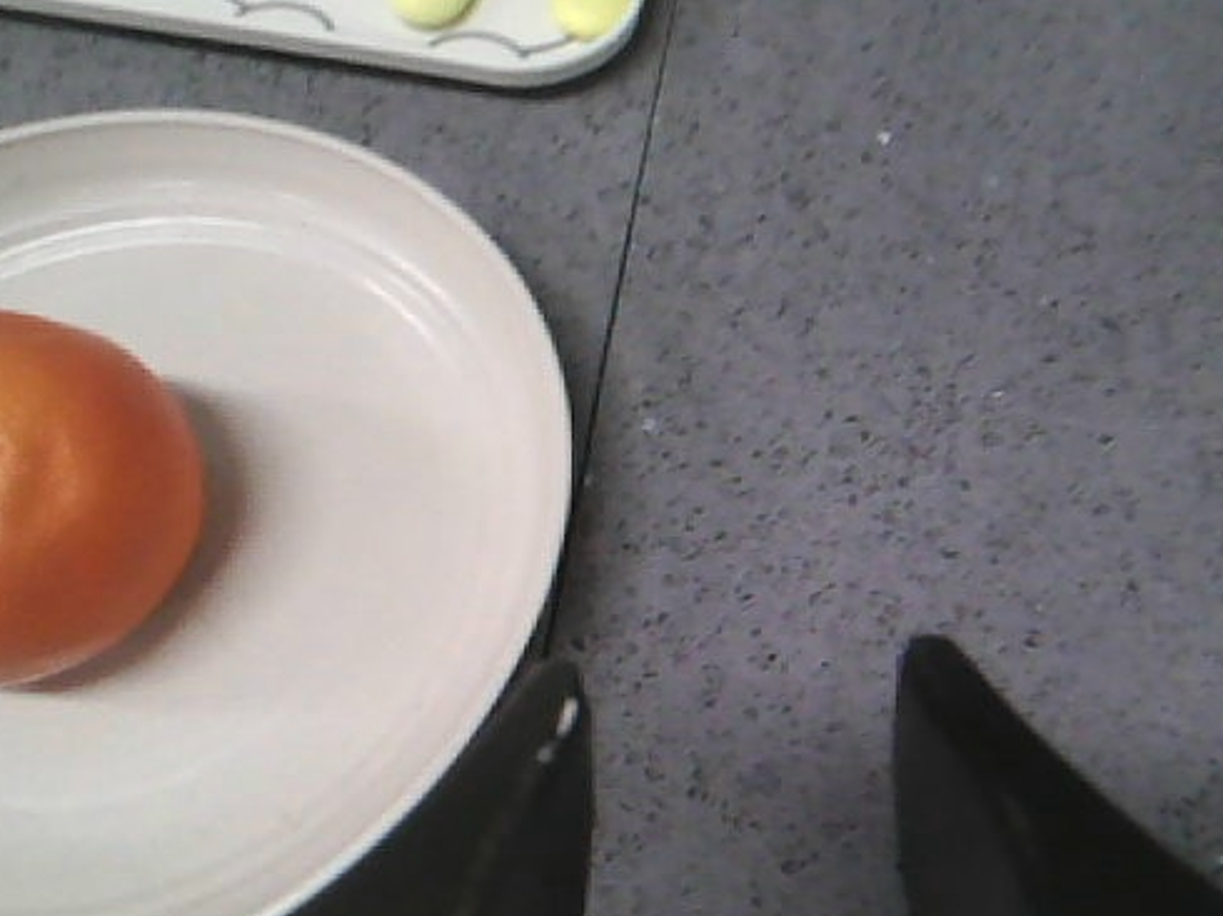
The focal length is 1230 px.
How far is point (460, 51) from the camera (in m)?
0.338
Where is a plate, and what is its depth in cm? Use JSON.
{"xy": [155, 802], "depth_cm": 24.0}
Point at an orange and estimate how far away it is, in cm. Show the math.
Position in the image: (73, 460)
Endpoints: (73, 328), (73, 665)
Apparent size = 665 - 328 = 337 px
Actual size ≈ 6.3 cm
Distance from the camera = focal length · actual size / apparent size = 1230 · 6.3 / 337 = 23.0 cm
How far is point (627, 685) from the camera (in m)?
0.256
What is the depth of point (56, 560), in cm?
21.7
